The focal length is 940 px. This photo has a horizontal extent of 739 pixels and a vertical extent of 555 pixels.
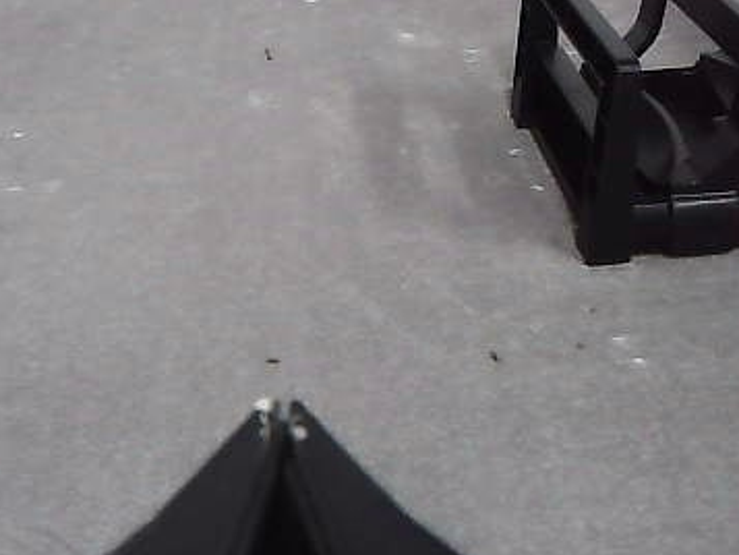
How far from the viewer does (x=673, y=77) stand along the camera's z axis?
41.6cm

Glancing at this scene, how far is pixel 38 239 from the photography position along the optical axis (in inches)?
14.49

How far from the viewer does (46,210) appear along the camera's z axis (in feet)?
1.262

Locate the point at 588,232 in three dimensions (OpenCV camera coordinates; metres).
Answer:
(0.078, -0.016, 0.347)

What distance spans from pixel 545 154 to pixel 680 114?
55mm

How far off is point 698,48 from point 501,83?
105 mm

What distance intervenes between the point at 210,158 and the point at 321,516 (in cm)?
33.7

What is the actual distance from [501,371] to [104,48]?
12.76 inches

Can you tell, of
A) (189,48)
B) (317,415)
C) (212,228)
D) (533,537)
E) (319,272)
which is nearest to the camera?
(533,537)

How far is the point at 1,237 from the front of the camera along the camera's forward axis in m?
0.370

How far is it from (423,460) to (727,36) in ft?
0.623

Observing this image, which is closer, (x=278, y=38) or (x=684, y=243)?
(x=684, y=243)

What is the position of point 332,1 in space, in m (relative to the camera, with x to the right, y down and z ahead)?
(-0.022, -0.167, 0.562)

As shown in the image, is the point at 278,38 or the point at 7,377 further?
the point at 278,38

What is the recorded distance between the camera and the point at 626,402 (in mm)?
297

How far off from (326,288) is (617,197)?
0.107 m

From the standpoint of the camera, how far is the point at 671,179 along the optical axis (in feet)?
1.151

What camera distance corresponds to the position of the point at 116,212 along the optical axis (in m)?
0.384

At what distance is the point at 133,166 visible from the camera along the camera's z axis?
16.21 inches

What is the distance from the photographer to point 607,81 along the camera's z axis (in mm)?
315

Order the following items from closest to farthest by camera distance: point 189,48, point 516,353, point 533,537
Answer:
point 533,537 → point 516,353 → point 189,48

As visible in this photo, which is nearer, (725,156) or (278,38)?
(725,156)

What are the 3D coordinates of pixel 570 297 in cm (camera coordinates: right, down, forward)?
(7.0, 0.7, 33.7)
